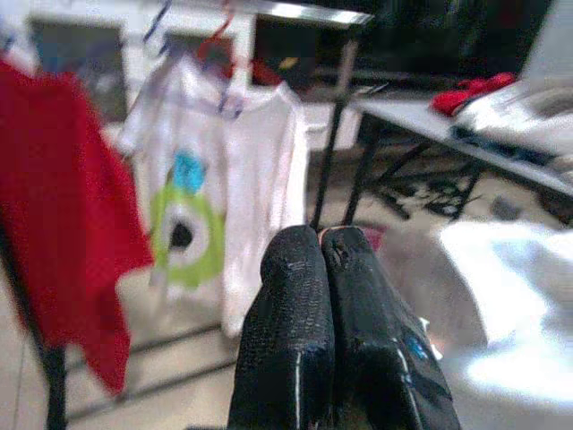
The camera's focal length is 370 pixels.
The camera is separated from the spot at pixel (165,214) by 774 mm.
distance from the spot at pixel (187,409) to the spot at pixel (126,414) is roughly 138 mm
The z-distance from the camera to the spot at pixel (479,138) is 707 mm.
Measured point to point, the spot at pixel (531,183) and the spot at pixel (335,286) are 677 mm apart.
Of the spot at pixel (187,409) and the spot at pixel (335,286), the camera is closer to the spot at pixel (335,286).
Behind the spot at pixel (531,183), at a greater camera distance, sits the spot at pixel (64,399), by 238 mm.
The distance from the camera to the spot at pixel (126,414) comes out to 841 mm.
